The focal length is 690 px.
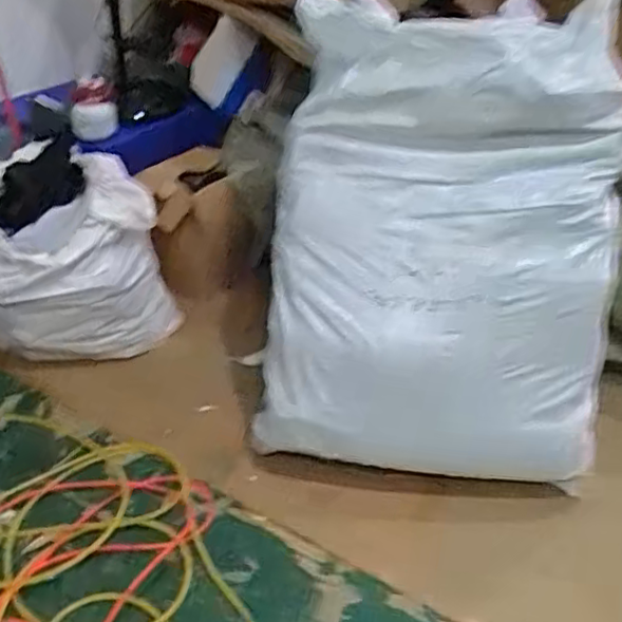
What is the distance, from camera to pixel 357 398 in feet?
4.757

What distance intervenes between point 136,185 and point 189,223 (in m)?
0.249

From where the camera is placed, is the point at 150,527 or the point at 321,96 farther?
the point at 321,96

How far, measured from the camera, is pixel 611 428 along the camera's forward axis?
1666 millimetres

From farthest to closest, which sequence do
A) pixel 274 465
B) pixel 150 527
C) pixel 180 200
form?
pixel 180 200 > pixel 274 465 > pixel 150 527

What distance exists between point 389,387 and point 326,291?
23.9cm

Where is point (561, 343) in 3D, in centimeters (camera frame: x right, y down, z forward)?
(49.5, 6.4, 139.3)

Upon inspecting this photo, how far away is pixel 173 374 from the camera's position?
178.3 cm

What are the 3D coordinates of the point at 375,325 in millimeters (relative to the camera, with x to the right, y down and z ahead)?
(130, 30, 1413)

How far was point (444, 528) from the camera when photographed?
1385 millimetres

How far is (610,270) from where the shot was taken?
1.390 metres

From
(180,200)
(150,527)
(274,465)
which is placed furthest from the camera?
(180,200)

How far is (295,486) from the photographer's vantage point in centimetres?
144.6

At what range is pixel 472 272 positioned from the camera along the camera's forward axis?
4.574 feet

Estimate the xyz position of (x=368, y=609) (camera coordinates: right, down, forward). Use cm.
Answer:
(9.9, 52.3, 123.3)

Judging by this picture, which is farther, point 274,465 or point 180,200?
point 180,200

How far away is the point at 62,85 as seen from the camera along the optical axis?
1.959 m

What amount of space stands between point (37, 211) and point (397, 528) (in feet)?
3.569

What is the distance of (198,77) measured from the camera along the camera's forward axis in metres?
2.080

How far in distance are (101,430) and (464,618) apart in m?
0.842

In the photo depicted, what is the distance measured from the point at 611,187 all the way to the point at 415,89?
443mm

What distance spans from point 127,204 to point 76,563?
85.4cm
